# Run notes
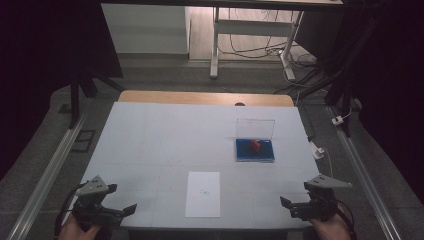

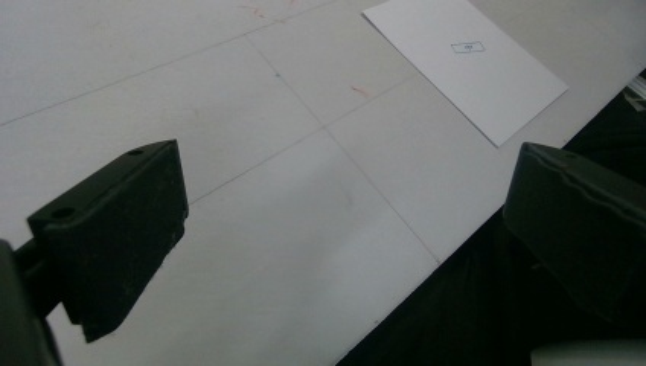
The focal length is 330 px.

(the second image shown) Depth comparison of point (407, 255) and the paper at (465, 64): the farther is the paper at (465, 64).
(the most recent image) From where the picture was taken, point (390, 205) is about 19.4 cm away.
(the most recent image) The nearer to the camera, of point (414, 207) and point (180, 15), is point (414, 207).
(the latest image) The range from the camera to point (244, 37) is 23.0 cm.
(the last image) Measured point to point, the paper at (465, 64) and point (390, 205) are 14.4 cm apart.
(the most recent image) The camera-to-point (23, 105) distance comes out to 17.8 cm.
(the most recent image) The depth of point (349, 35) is 25.0 cm.
